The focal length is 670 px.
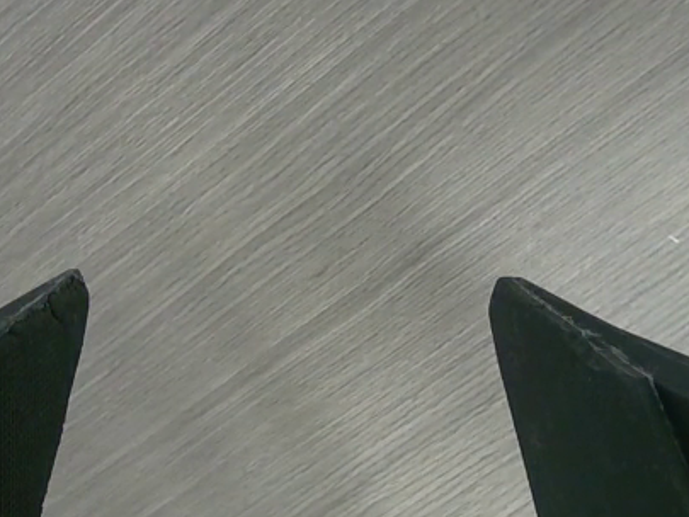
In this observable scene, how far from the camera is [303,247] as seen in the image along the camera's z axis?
30.4cm

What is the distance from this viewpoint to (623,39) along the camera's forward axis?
28.0 cm

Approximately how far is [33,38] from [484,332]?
0.270 meters

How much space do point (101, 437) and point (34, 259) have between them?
94mm

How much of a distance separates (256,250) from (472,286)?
98mm

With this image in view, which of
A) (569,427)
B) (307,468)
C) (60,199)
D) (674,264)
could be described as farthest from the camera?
(60,199)

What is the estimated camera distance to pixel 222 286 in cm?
31.1

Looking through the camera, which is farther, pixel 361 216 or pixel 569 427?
pixel 361 216

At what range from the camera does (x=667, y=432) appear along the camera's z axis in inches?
3.35

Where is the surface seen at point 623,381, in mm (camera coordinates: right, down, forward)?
(38, 17, 95)

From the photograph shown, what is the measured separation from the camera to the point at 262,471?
30.5 cm

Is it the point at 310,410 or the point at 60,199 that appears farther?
the point at 60,199

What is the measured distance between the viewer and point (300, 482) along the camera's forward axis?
0.301m

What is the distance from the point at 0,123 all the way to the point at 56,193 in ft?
0.171

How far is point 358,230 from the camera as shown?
11.79 inches

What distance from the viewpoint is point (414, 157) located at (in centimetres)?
29.5

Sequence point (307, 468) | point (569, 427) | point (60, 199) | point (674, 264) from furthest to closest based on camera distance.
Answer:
point (60, 199), point (307, 468), point (674, 264), point (569, 427)

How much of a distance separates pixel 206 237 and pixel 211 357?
0.056m

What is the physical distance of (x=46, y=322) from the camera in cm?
12.4

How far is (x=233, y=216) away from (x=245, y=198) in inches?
0.41

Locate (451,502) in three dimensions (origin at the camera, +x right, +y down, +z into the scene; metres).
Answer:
(0.044, 0.101, 0.289)

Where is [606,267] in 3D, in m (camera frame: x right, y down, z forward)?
(0.107, 0.003, 0.280)

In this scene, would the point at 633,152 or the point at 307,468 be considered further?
the point at 307,468
